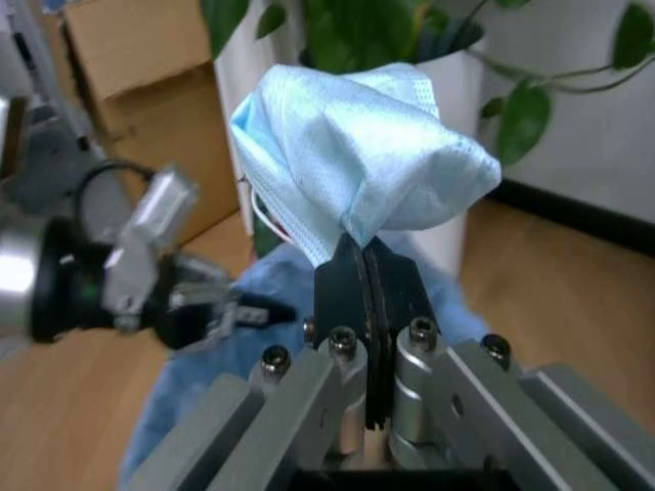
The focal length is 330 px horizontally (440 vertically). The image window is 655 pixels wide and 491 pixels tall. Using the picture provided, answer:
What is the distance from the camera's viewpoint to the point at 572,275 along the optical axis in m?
0.748

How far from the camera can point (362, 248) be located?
13.4cm

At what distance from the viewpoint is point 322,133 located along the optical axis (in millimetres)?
128

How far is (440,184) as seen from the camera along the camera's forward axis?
124 millimetres

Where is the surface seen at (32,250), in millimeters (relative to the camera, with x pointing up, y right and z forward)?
(0, -177, 200)

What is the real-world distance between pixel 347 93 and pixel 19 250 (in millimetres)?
209

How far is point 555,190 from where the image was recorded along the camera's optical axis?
2.808ft

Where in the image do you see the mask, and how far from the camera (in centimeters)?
(357, 163), 12.2 centimeters

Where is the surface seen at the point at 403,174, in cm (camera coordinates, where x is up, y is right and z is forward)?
(2.0, 2.8, 11.8)

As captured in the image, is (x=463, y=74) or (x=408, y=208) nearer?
(x=408, y=208)

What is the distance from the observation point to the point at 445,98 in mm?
537

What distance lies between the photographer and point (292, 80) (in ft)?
0.441

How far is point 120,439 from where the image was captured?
63.1cm

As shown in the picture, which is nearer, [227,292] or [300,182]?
[300,182]

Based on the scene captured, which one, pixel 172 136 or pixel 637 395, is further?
pixel 172 136

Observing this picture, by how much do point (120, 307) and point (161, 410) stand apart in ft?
0.198

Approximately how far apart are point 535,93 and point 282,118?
0.414 m
